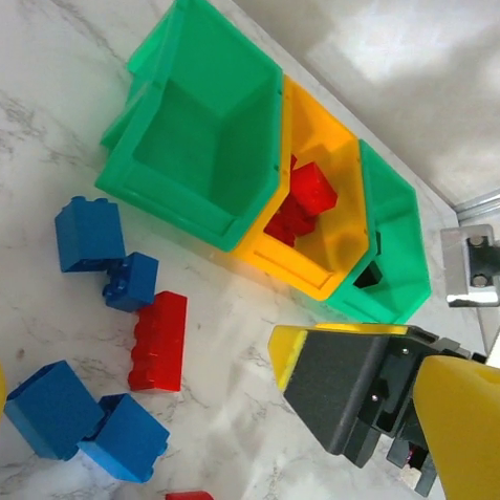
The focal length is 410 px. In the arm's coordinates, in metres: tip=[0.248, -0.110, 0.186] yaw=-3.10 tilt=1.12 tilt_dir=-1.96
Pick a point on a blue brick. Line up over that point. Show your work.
Blue brick: at (51, 408)
Going straight down, the gripper lands at: (11, 404)
Offset right in the picture ≈ 0.020 m
Offset up in the picture ≈ -0.001 m
Picture right, in the arm's axes = (cos(yaw), sin(yaw)) = (cos(-3.10), sin(-3.10)) = (-0.999, -0.042)
Picture up, in the arm's axes = (-sin(yaw), cos(yaw)) = (0.042, -0.999)
Move = offset right × picture right + offset up × picture up = 0.020 × (-0.999, -0.042) + (-0.001) × (0.042, -0.999) = (-0.020, 0.000) m
New position = tip + move = (0.248, -0.110) + (-0.020, 0.000) = (0.228, -0.110) m
Distance to move = √((-0.020)² + 0.000²) = 0.02000 m
Lined up before the move (within 0.02 m)? 0.02000 ≥ 0.02, so no
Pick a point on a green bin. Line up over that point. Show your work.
Green bin: at (193, 143)
Going straight down, the gripper lands at: (11, 404)
Offset right in the picture ≈ 0.123 m
Offset up in the picture ≈ 0.240 m
Picture right, in the arm's axes = (cos(yaw), sin(yaw)) = (cos(-3.10), sin(-3.10)) = (-0.999, -0.042)
Picture up, in the arm's axes = (-sin(yaw), cos(yaw)) = (0.042, -0.999)
Move = offset right × picture right + offset up × picture up = 0.123 × (-0.999, -0.042) + 0.240 × (0.042, -0.999) = (-0.113, -0.245) m
New position = tip + move = (0.248, -0.110) + (-0.113, -0.245) = (0.135, -0.355) m
Distance to move = √((-0.113)² + (-0.245)²) = 0.270 m
Lined up before the move (within 0.02 m)? 0.270 ≥ 0.02, so no
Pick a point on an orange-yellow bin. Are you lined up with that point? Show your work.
Orange-yellow bin: at (324, 256)
Going straight down, the gripper lands at: (11, 404)
Offset right in the picture ≈ 0.261 m
Offset up in the picture ≈ 0.152 m
Picture right, in the arm's axes = (cos(yaw), sin(yaw)) = (cos(-3.10), sin(-3.10)) = (-0.999, -0.042)
Picture up, in the arm's axes = (-sin(yaw), cos(yaw)) = (0.042, -0.999)
Move = offset right × picture right + offset up × picture up = 0.261 × (-0.999, -0.042) + 0.152 × (0.042, -0.999) = (-0.254, -0.163) m
New position = tip + move = (0.248, -0.110) + (-0.254, -0.163) = (-0.006, -0.273) m
Distance to move = √((-0.254)² + (-0.163)²) = 0.302 m
Lined up (within 0.02 m)? 0.302 ≥ 0.02, so no
